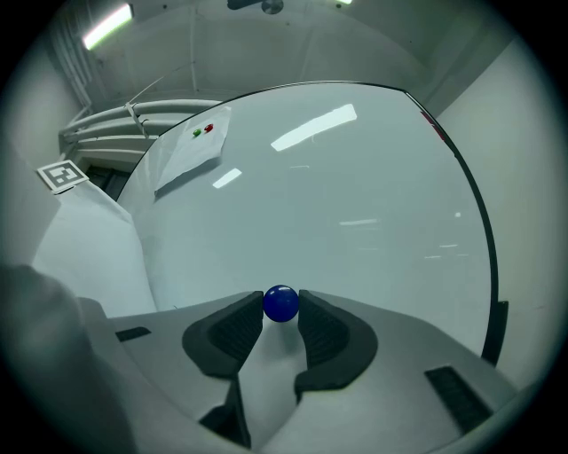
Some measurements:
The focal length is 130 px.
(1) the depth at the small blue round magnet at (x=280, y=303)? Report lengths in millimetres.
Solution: 96 mm
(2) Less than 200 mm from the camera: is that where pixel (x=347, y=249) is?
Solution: yep
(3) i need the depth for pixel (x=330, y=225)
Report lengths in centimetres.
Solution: 12.9 cm
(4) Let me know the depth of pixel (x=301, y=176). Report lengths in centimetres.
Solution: 16.1 cm
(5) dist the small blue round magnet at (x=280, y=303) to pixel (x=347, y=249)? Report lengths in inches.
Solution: 3.0 in
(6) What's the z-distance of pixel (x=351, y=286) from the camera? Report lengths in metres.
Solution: 0.105 m
